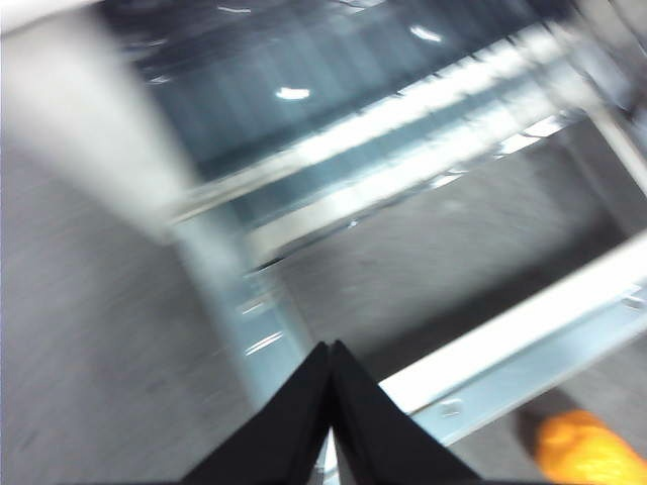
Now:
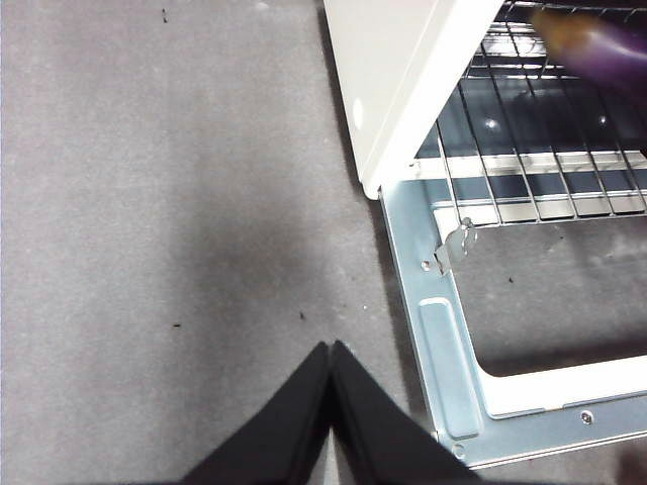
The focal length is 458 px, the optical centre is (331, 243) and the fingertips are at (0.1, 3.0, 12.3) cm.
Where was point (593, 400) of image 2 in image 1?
[457, 385]
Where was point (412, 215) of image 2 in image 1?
[219, 253]
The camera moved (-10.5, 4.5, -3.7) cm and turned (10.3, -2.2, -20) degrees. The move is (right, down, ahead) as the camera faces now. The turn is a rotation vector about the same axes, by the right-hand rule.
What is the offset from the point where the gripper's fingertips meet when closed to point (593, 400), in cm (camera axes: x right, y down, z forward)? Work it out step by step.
Match in image 1: (457, 385)
Lens distortion: small
Without the rotation = (457, 385) rotated by (-10.3, 2.2, 20) degrees = (410, 525)
Parallax in x = 410 - 593 = -183 px
Pixels from centre = 410 - 331 = 79 px
Depth = (focal length * move right - pixels from centre * move ahead) / parallax = (458 * (-10.5) - 79 * (-3.7)) / (-183) = (-4809 - (-292.3)) / (-183) = -4516.7 / (-183) = 24.7 cm
Right of the camera = (x - centre x) * depth / focal length = (593 - 331) * 24.7 / 458 = 14.1 cm
Down from the camera = (y - centre y) * depth / focal length = (400 - 243) * 24.7 / 458 = 8.5 cm
Offset = (right, down, depth) - fingertips = (14.1, 8.5, 24.7) - (0.1, 3.0, 12.3) = (14.0, 5.5, 12.4) cm
Would the fingertips close on that exact spot? no
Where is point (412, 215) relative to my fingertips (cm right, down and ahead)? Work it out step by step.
Match in image 1: (219, 253)
Lens distortion: small
Without the rotation = (219, 253) rotated by (-10.3, 2.2, 20) degrees = (225, 298)
Parallax in x = 225 - 412 = -187 px
Pixels from centre = 225 - 331 = -106 px
Depth = (focal length * move right - pixels from centre * move ahead) / parallax = (458 * (-10.5) - (-106) * (-3.7)) / (-187) = (-4809 - 392.2) / (-187) = -5201.2 / (-187) = 27.8 cm
Right of the camera = (x - centre x) * depth / focal length = (412 - 331) * 27.8 / 458 = 4.9 cm
Down from the camera = (y - centre y) * depth / focal length = (215 - 243) * 27.8 / 458 = -1.7 cm
Offset = (right, down, depth) - fingertips = (4.9, -1.7, 27.8) - (0.1, 3.0, 12.3) = (4.8, -4.7, 15.5) cm
Would the fingertips close on that exact spot? no
